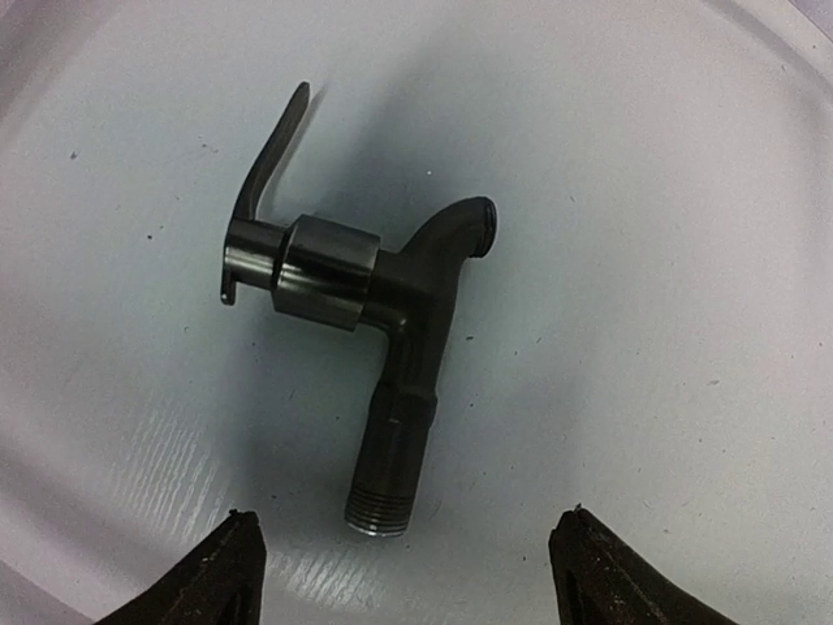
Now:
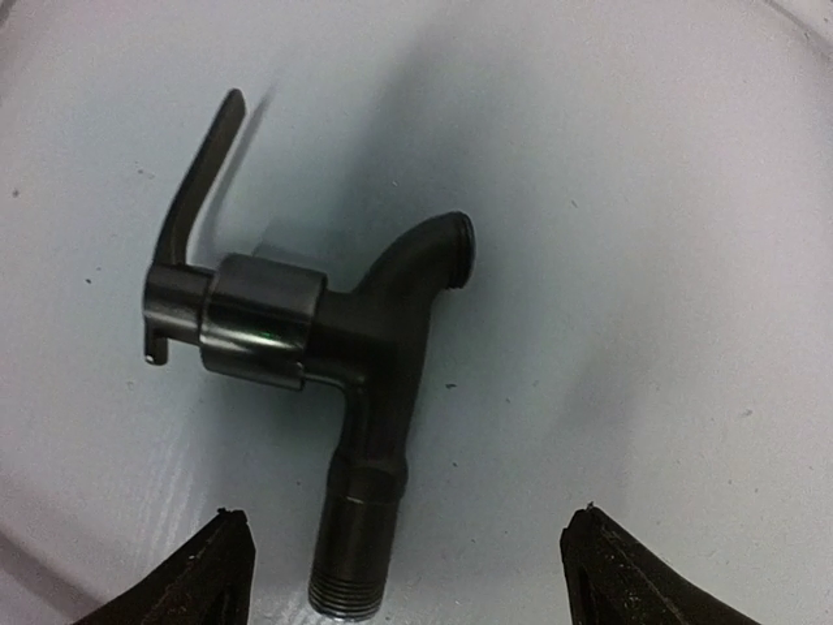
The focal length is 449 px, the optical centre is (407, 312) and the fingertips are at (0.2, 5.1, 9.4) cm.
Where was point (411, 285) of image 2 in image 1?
[446, 250]
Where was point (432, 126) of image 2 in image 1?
[459, 125]
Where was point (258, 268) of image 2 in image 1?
[326, 228]
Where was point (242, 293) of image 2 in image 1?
[315, 247]
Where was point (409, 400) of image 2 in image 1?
[441, 344]
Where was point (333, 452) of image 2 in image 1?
[375, 384]
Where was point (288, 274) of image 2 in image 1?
[350, 234]
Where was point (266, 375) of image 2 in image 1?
[327, 316]
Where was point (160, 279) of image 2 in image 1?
[240, 231]
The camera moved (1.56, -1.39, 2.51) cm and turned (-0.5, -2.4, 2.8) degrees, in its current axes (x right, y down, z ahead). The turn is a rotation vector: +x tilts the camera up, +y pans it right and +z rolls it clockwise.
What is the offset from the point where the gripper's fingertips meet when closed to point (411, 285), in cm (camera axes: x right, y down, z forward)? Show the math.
Same point in image 1: (446, 250)
Lens distortion: small
Corrected for the turn = (446, 250) rotated by (0.5, 2.4, -2.8) degrees = (462, 243)
Disparity in x = 462 - 411 = 51 px
Pixels from centre = 462 - 407 = 55 px
Depth = (focal length * move right - pixels from centre * move ahead) / disparity = (449 * 1.56 - 55 * 2.51) / 51 = (700.44 - 138.05) / 51 = 562.39 / 51 = 11.0 cm
Right of the camera = (x - centre x) * depth / focal length = (411 - 407) * 11.0 / 449 = 0.1 cm
Down from the camera = (y - centre y) * depth / focal length = (285 - 312) * 11.0 / 449 = -0.7 cm
From the fingertips = (right, down, depth) - fingertips = (0.1, -0.7, 11.0) - (0.2, 5.1, 9.4) = (-0.1, -5.8, 1.6) cm
Between the fingers? no
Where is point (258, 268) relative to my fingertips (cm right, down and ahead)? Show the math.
Same point in image 1: (326, 228)
Lens distortion: small
Corrected for the turn = (326, 228) rotated by (0.5, 2.4, -2.8) degrees = (341, 228)
Disparity in x = 341 - 258 = 83 px
Pixels from centre = 341 - 407 = -66 px
Depth = (focal length * move right - pixels from centre * move ahead) / disparity = (449 * 1.56 - (-66) * 2.51) / 83 = (700.44 - (-165.66)) / 83 = 866.1 / 83 = 10.4 cm
Right of the camera: about -3.6 cm
Down from the camera: about -1.1 cm
From the fingertips = (right, down, depth) - fingertips = (-3.6, -1.1, 10.4) - (0.2, 5.1, 9.4) = (-3.8, -6.2, 1.0) cm
Between the fingers? no
